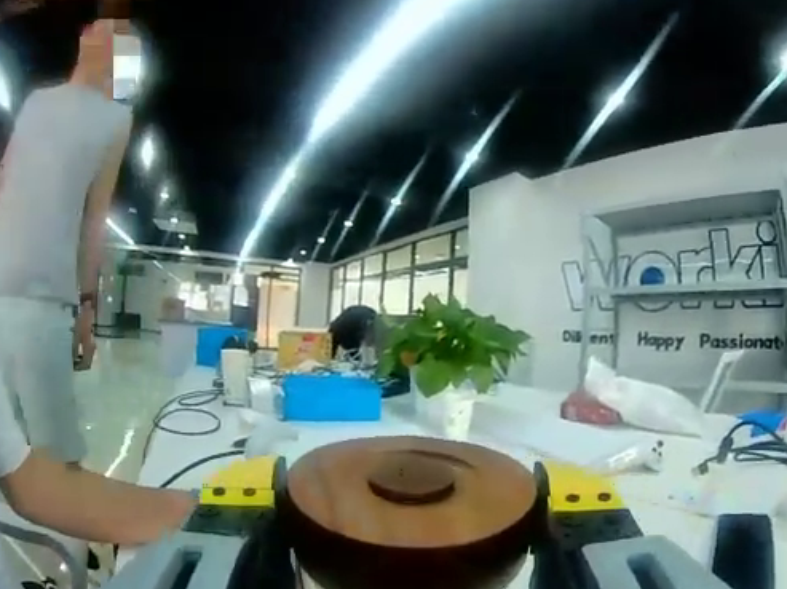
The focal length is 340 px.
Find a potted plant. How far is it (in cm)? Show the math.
Location: (454, 348)
Edges: (400, 325), (490, 386)
Size in the image = √((490 − 400)² + (386 − 325)²) = 109 px
True size ≈ 27.0 cm
Depth = focal length × true size / size in the image = 340 × 27.0 / 109 = 84.2 cm
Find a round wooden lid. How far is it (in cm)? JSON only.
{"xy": [412, 492], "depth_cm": 7.9}
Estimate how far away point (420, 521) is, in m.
0.070
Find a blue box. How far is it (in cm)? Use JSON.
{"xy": [312, 396], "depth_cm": 68.8}
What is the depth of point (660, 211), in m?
1.894
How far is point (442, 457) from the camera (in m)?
0.104
